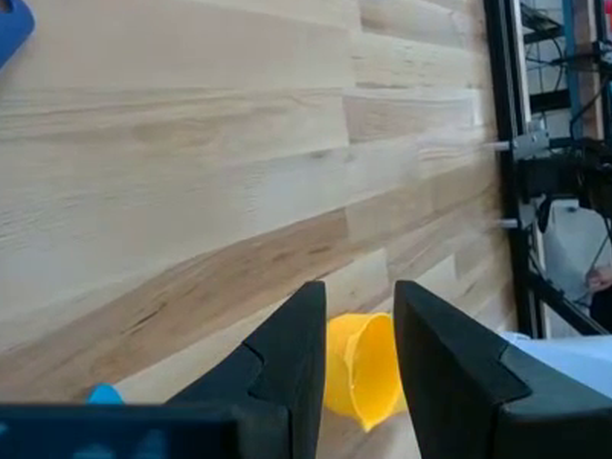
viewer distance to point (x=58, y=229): 21 cm
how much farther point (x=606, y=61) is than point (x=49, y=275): 128 cm
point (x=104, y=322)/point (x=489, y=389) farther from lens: Point (x=104, y=322)
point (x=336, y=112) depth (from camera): 37 cm
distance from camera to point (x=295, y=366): 7 cm
